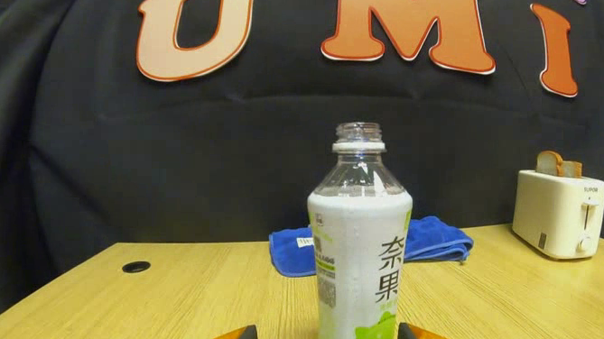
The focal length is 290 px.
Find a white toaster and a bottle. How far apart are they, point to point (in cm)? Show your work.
White toaster: pixel (560, 206), depth ≈ 39.6 cm
Bottle: pixel (358, 201), depth ≈ 14.7 cm
Difference in the image plane ≈ 40.2 cm
Depth difference = 39.6 - 14.7 = 24.9 cm
Distance = √(difference in the image plane² + depth difference²) = √(40.2² + 24.9²) = 47.3 cm
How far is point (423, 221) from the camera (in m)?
0.608
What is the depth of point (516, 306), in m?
0.297
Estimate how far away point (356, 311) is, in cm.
16.0
